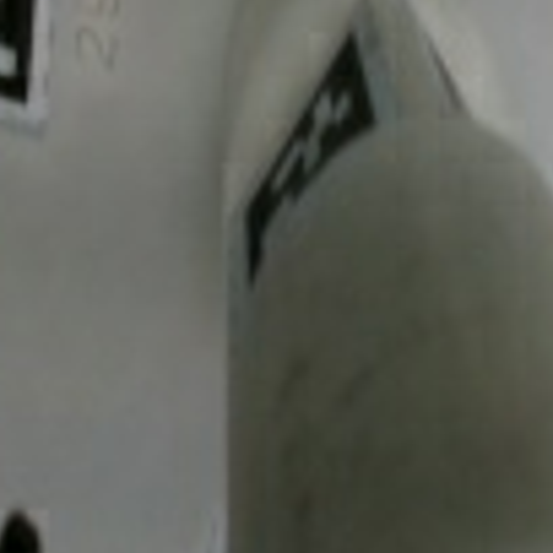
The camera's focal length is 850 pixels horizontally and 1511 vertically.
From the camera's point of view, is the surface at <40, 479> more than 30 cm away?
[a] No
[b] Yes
a
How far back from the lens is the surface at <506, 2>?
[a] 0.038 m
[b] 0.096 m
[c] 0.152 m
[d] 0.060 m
c
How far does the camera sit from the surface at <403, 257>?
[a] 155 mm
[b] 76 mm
b
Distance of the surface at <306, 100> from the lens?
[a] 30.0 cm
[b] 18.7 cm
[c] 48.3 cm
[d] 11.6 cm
d
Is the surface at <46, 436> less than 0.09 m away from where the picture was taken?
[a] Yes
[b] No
b
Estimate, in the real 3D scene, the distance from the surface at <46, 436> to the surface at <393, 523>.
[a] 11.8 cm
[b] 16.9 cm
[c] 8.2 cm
a
